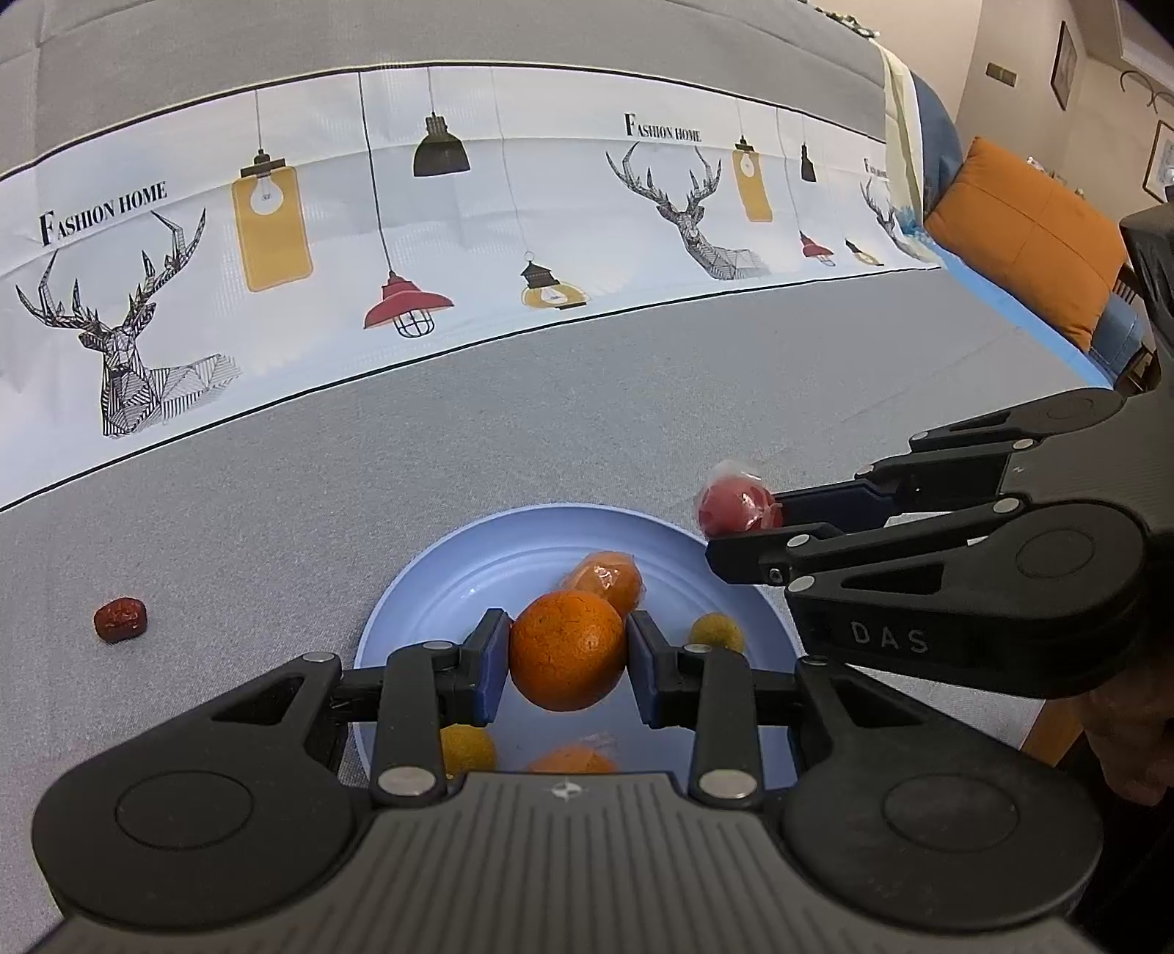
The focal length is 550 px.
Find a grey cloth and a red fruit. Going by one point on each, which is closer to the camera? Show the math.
Grey cloth: at (258, 534), depth ≈ 28.0 cm
Red fruit: at (735, 505), depth ≈ 19.4 cm
Compare the depths: 19.4 < 28.0
Closer to the camera: red fruit
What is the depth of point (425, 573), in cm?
25.3
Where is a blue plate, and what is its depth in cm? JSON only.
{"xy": [507, 558], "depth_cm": 28.0}
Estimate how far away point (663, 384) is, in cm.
43.0
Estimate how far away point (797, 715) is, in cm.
8.7
